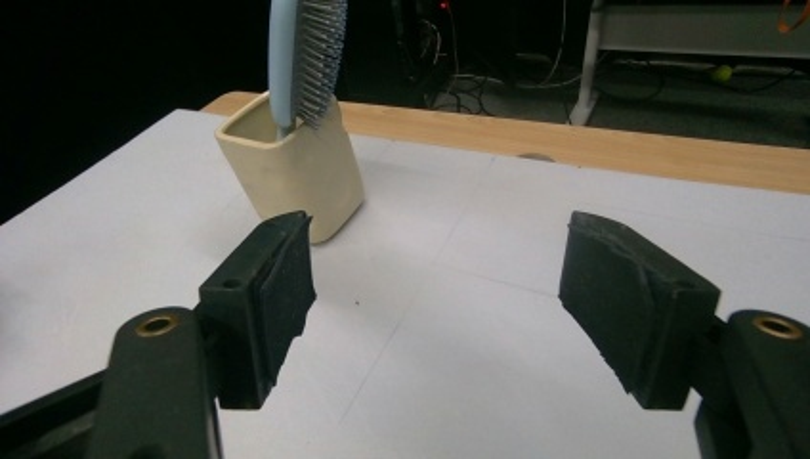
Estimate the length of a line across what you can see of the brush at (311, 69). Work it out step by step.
Physical span ≈ 4.4 cm
Edges: (268, 69), (337, 69)
Span in the image = 337 - 268 = 69 px
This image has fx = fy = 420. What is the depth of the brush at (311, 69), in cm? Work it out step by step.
Depth = focal length × physical span / span in the image = 420 × 4.4 / 69 = 26.8 cm
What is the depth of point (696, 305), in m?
0.07
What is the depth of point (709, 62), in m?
1.64
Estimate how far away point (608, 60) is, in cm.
183.9
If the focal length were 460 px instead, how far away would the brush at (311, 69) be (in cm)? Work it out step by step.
Depth = focal length × physical span / span in the image = 460 × 4.4 / 69 = 29.3 cm
